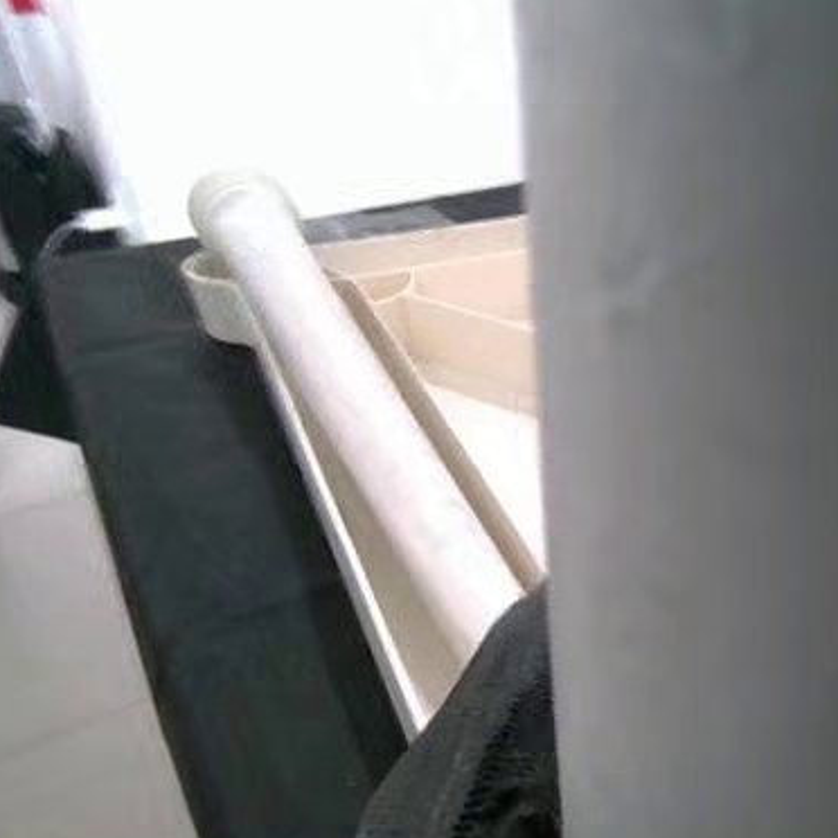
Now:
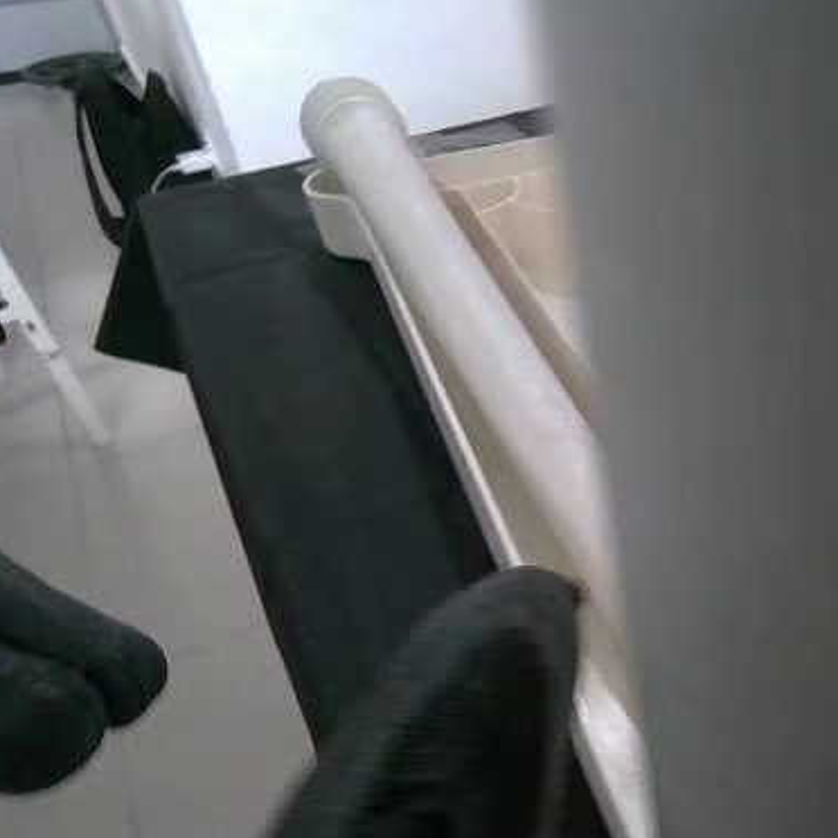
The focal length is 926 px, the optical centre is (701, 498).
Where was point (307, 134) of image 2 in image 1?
[195, 219]
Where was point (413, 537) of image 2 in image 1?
[277, 641]
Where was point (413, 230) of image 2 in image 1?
[299, 321]
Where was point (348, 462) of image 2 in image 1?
[214, 558]
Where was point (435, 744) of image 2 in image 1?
on the gripper
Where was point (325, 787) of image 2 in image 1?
on the gripper
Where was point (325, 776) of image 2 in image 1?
on the gripper
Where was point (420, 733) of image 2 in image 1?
on the gripper
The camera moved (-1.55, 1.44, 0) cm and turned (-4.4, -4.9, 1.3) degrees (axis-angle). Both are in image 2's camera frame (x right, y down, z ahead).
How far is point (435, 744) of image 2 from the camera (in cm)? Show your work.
Same point in image 1: it moves with the camera, so can't triangulate
Depth: about 6.7 cm
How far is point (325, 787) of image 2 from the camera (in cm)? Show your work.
Same point in image 1: it moves with the camera, so can't triangulate
Depth: about 6.4 cm
